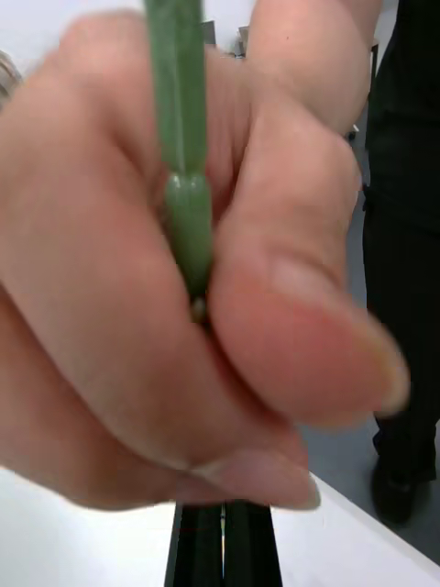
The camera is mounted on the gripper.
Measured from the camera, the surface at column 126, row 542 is 34.7cm away.
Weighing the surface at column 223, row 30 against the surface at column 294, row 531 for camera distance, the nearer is the surface at column 294, row 531.
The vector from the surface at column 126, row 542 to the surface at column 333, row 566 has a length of 19.2cm.
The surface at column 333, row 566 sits 30.5cm from the camera.
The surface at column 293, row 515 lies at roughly 34.0cm from the camera.
